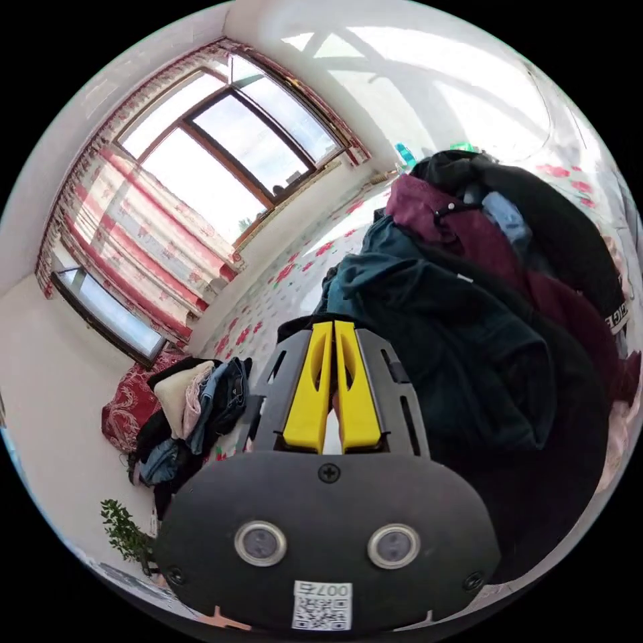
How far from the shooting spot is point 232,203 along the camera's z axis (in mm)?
1718

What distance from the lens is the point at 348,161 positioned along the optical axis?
1892 millimetres

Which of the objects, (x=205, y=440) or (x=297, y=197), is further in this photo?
(x=297, y=197)

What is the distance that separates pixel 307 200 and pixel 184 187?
1.44m

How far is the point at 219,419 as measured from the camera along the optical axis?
75.6 cm

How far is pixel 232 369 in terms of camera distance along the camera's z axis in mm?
902

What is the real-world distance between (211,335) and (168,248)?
3.688 feet

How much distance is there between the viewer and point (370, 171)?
2067mm

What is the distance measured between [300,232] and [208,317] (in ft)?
4.85

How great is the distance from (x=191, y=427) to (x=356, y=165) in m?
3.15

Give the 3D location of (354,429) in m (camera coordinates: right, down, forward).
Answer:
(0.012, 0.036, 0.062)

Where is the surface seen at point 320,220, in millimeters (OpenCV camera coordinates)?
(-23, -1321, 2074)

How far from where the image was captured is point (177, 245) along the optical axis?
58.30 inches

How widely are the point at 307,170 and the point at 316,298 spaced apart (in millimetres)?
2086

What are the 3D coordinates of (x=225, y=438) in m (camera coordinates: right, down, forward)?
(-0.476, 0.537, 0.760)

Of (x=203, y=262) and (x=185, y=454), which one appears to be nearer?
(x=185, y=454)

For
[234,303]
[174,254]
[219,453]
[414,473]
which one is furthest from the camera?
[234,303]

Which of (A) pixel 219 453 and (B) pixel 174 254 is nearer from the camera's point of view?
(A) pixel 219 453

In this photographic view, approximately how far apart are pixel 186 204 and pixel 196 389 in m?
1.89

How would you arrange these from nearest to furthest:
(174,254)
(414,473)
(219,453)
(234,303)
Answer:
(414,473), (219,453), (174,254), (234,303)

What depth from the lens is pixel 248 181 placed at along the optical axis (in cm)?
169.0

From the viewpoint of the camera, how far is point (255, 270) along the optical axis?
2019 millimetres

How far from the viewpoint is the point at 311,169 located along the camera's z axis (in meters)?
1.91
